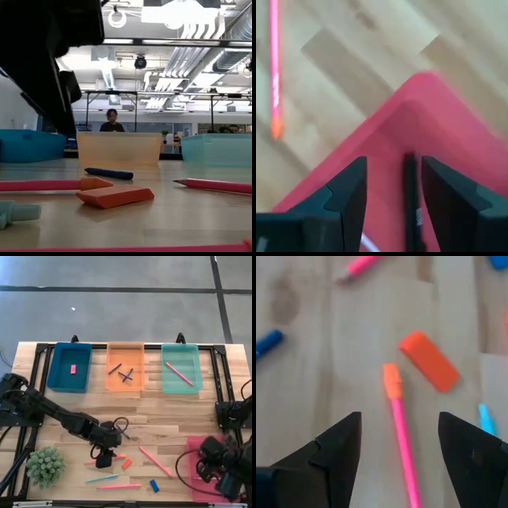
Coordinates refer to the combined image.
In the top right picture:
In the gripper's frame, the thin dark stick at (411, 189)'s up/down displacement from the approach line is 3.9 inches down.
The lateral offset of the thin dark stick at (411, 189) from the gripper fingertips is 1.1 inches to the right.
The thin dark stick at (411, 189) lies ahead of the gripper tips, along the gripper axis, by 4.6 inches.
